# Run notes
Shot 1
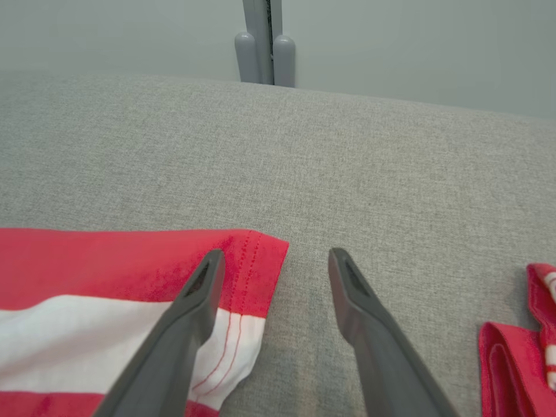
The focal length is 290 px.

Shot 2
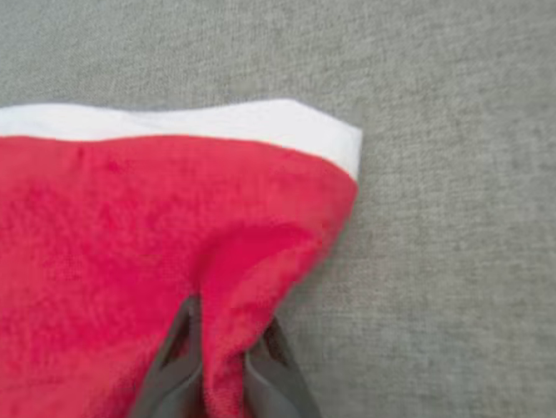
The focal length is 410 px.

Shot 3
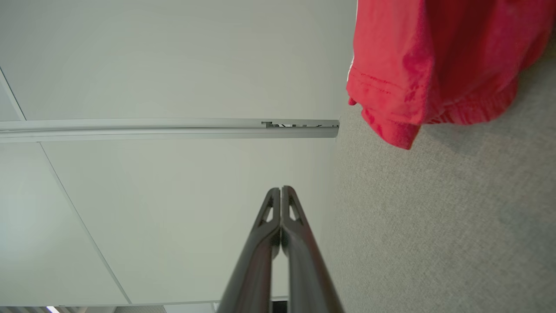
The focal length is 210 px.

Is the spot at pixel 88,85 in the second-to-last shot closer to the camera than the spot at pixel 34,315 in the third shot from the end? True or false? false
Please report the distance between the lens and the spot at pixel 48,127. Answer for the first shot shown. 23.4 centimetres
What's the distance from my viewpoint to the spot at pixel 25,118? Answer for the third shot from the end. 24.3 centimetres
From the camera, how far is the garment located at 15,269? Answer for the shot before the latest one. 12.4 centimetres
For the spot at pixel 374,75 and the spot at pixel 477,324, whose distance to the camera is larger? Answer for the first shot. the spot at pixel 374,75
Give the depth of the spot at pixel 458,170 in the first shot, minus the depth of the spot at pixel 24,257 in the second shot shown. 7.3 centimetres
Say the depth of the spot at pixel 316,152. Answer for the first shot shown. 21.1 centimetres
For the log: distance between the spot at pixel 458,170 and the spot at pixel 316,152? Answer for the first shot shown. 9.8 centimetres
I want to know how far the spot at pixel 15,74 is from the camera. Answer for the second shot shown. 18.8 centimetres
